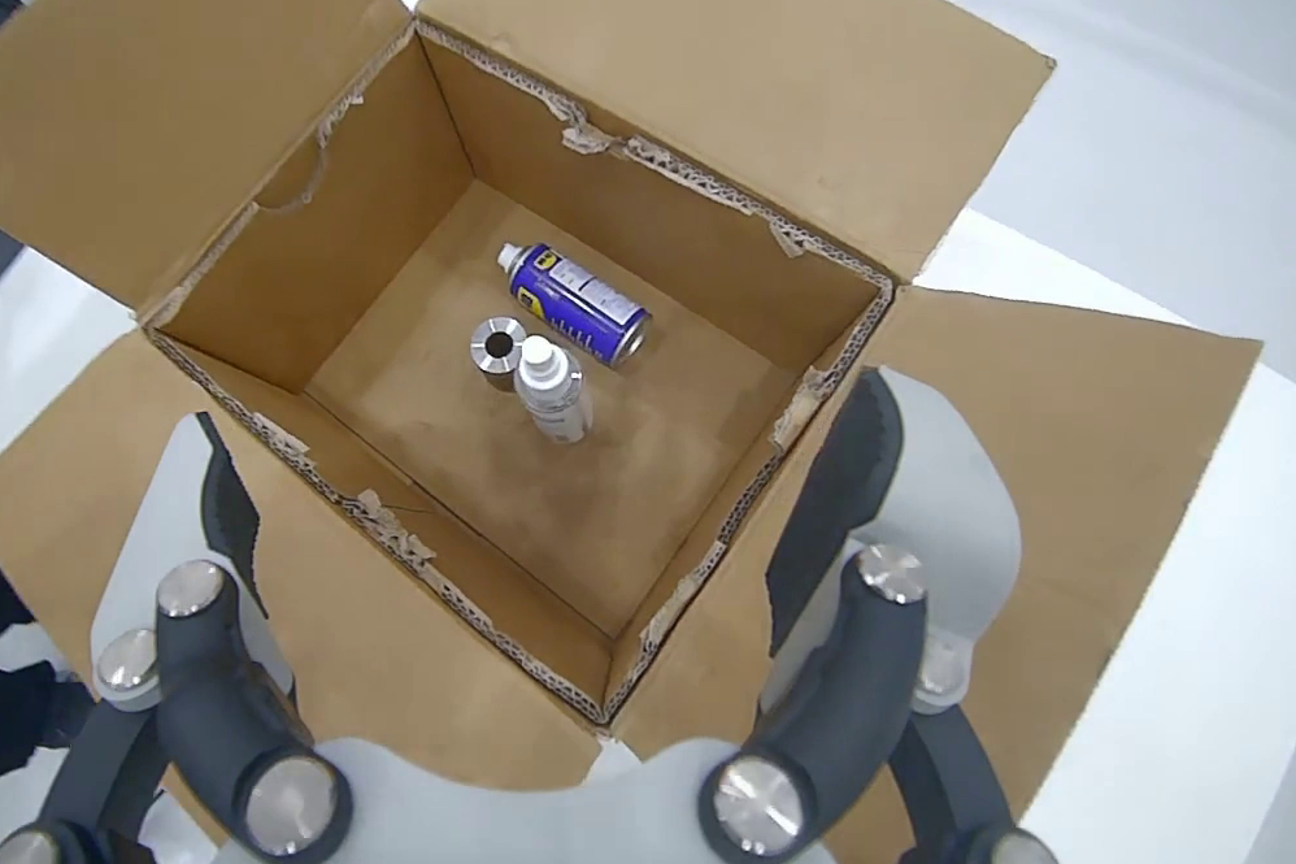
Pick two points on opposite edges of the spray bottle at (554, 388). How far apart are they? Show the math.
Real size ≈ 3.6 cm
Edge pixels: (521, 400), (584, 379)
Size in pixels = √((584 − 521)² + (400 − 379)²) = 66 px
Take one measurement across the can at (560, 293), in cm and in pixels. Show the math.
Real size ≈ 11.8 cm
Edge pixels: (498, 252), (639, 346)
Size in pixels = √((639 − 498)² + (346 − 252)²) = 169 px
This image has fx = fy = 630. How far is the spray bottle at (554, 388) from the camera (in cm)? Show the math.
Depth = focal length × real size / size in pixels = 630 × 3.6 / 66 = 34.4 cm
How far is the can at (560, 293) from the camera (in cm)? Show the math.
Depth = focal length × real size / size in pixels = 630 × 11.8 / 169 = 44.0 cm
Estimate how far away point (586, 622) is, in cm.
38.8
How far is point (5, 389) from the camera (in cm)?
50.1
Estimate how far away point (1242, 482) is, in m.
0.375
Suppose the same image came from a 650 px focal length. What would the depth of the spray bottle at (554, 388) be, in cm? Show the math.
Depth = focal length × real size / size in pixels = 650 × 3.6 / 66 = 35.5 cm
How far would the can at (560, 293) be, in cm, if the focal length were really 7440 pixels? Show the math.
Depth = focal length × real size / size in pixels = 7440 × 11.8 / 169 = 519.5 cm
